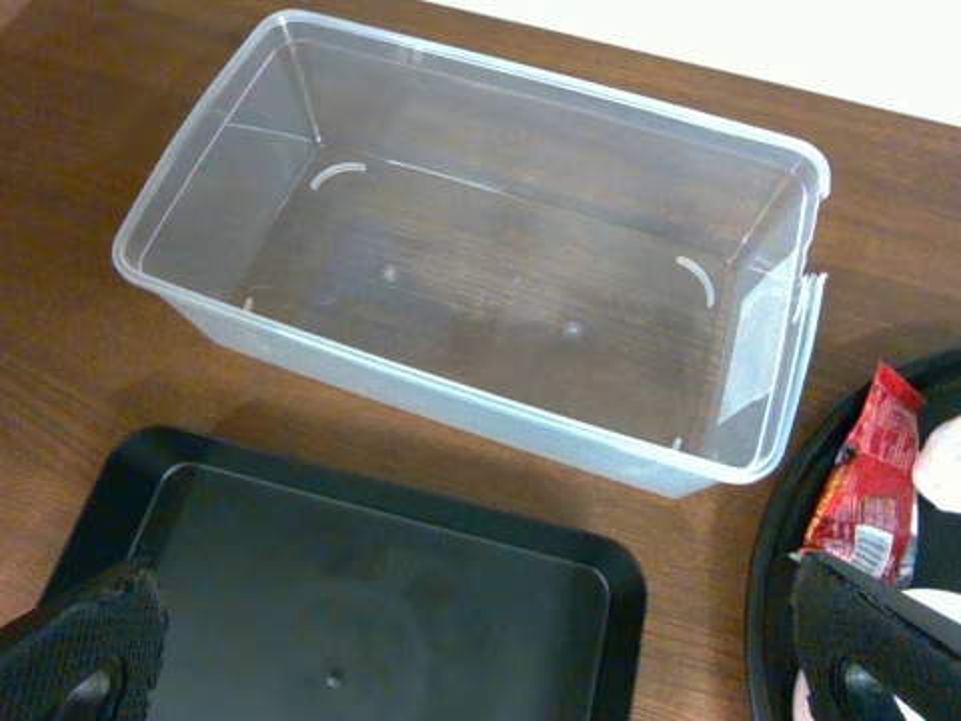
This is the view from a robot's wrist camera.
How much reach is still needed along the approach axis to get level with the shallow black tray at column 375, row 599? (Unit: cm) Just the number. 17.2
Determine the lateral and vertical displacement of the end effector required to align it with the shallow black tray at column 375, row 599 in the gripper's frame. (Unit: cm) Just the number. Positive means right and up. -5.4, -18.2
